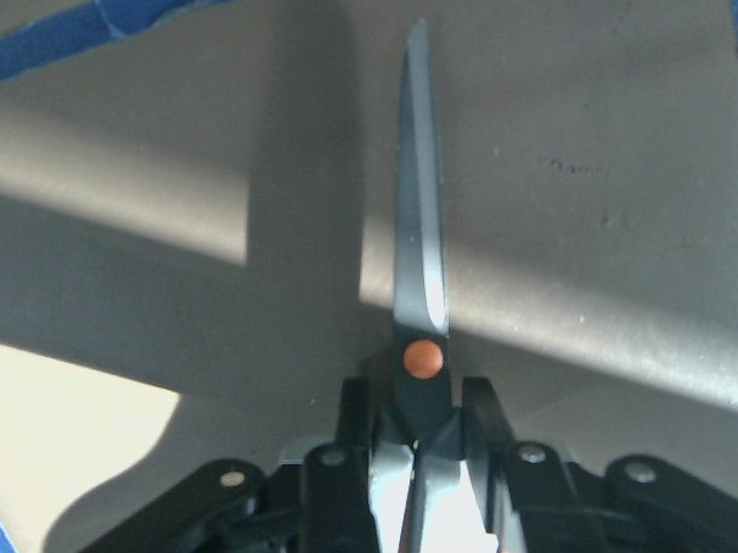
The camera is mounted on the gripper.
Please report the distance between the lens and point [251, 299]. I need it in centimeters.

15.0 cm.

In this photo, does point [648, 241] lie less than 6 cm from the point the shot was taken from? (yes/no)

No.

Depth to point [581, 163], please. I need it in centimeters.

14.3 cm.

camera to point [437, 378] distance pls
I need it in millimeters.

145 mm.

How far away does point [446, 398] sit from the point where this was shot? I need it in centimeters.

14.5 cm.

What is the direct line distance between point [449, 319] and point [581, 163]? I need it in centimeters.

5.2 cm.

